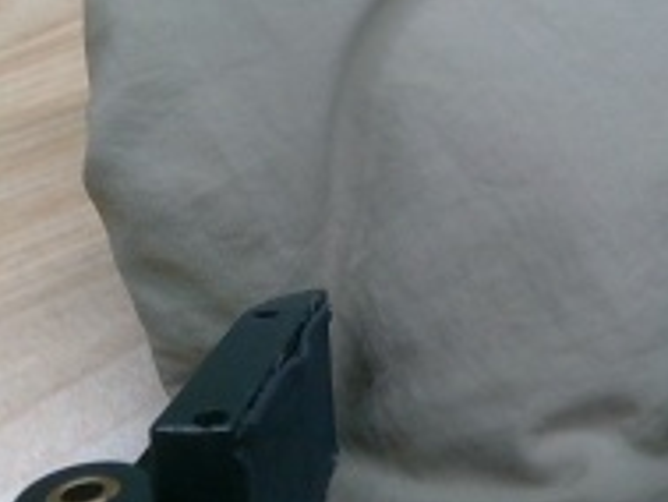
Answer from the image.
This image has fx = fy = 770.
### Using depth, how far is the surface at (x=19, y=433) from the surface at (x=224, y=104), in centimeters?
Around 6.2 cm, point to point.

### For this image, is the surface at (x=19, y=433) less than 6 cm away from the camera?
no

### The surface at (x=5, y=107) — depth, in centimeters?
About 17.0 cm.

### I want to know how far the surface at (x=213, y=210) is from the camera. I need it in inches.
It's roughly 4.0 in from the lens.

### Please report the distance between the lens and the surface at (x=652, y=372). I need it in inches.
Around 3.5 in.

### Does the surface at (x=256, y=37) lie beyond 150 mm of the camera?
no

